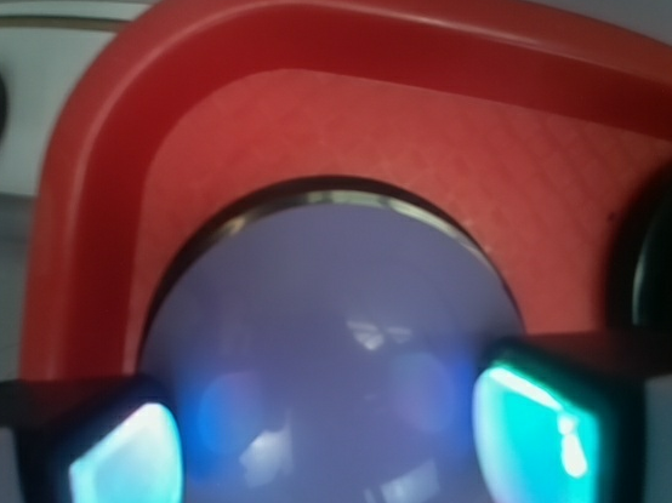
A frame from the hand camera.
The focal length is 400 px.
camera proximity the spot at pixel x=262, y=252 vs the spot at pixel x=495, y=0: the spot at pixel x=262, y=252
closest to lens, the spot at pixel x=490, y=280 or the spot at pixel x=474, y=184: the spot at pixel x=490, y=280
the spot at pixel x=61, y=255 z-depth: 7.8 centimetres
dist the spot at pixel x=250, y=253 to the spot at pixel x=474, y=184: 6.4 centimetres
true distance the spot at pixel x=641, y=169 to the spot at pixel x=262, y=252: 10.4 centimetres
the spot at pixel x=250, y=253 camera range: 6.1 centimetres
the spot at pixel x=641, y=169 camera depth: 10.3 centimetres
